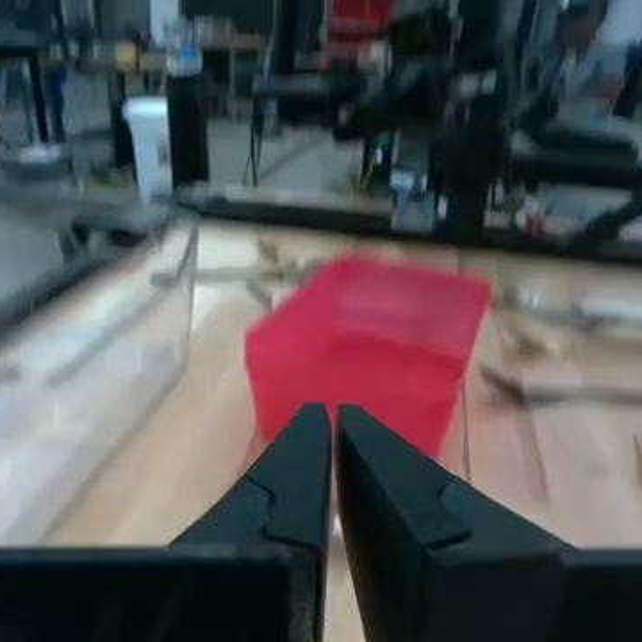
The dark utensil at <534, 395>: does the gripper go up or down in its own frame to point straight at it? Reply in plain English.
It's down in the gripper's frame.
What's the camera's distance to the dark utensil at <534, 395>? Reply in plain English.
I'd say 41.6 cm.
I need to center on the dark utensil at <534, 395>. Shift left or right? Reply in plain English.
The dark utensil at <534, 395>? right.
